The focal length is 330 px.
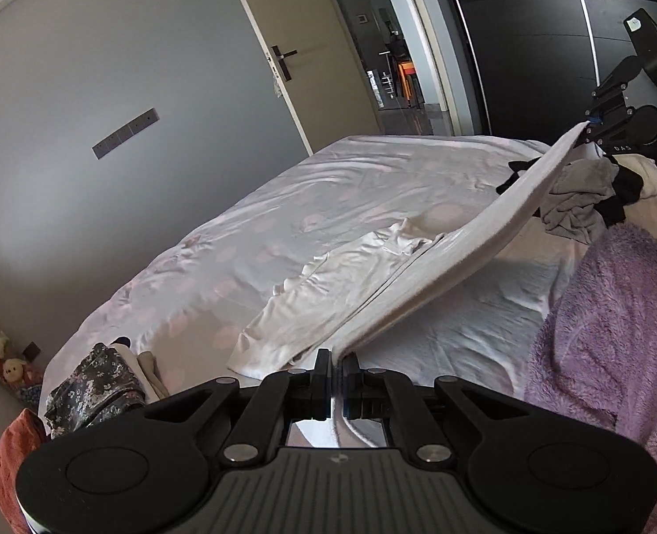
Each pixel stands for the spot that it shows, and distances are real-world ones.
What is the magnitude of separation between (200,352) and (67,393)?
318mm

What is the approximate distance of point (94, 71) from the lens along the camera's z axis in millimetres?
1293

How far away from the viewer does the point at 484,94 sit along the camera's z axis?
1695 mm

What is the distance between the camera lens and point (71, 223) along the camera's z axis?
1.485 m

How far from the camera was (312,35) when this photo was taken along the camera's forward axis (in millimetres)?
1859

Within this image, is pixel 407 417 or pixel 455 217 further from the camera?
pixel 455 217

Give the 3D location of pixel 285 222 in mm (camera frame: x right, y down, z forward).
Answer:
(-131, -136, 983)

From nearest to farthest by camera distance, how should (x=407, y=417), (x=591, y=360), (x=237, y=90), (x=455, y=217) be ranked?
(x=407, y=417), (x=591, y=360), (x=455, y=217), (x=237, y=90)

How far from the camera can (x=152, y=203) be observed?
5.794ft

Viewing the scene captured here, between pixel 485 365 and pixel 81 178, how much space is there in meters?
2.073

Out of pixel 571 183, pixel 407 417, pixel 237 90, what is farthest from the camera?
pixel 237 90

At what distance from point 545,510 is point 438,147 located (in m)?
1.159

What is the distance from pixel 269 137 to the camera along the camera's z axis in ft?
6.660

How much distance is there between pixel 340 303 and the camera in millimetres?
586

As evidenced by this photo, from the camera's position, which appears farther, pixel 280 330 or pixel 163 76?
pixel 163 76

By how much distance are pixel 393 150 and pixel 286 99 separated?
1123 millimetres

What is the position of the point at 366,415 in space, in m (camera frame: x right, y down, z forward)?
(0.013, 0.050, 0.102)

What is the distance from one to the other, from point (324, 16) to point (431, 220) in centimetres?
207.5

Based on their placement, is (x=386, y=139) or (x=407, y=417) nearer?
(x=407, y=417)

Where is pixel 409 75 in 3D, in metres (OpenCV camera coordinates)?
(0.900, -2.188, 3.213)

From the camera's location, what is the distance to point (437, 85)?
290.4 centimetres

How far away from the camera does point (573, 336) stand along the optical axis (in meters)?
0.286

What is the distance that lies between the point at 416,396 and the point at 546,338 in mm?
352
